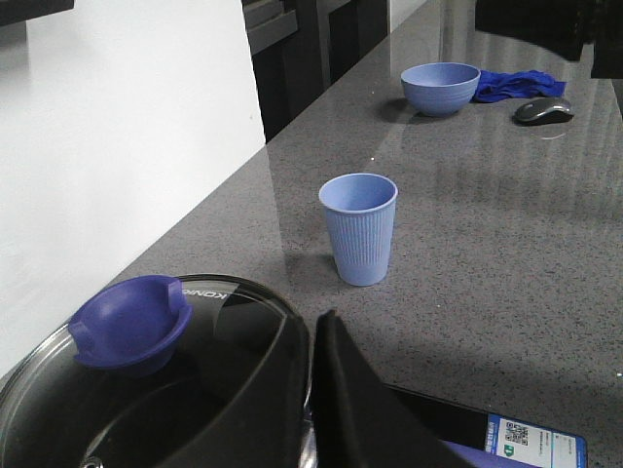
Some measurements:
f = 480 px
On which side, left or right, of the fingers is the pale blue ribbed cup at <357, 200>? right
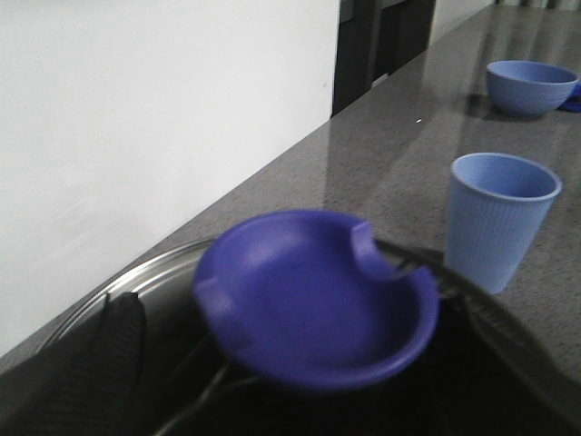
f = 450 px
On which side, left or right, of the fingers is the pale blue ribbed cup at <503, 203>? right
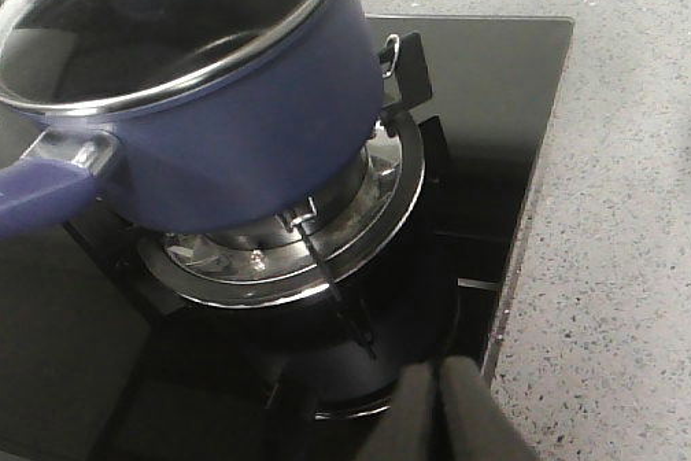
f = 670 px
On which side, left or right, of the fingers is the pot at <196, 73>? left
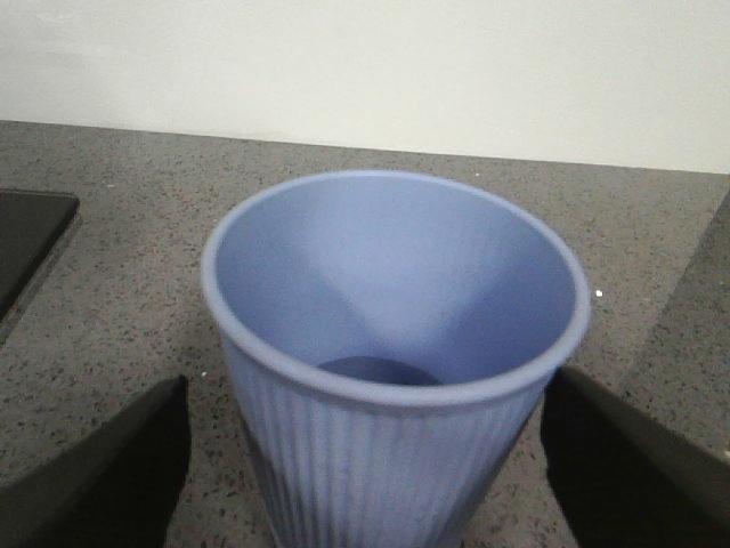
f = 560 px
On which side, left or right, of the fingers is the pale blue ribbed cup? right
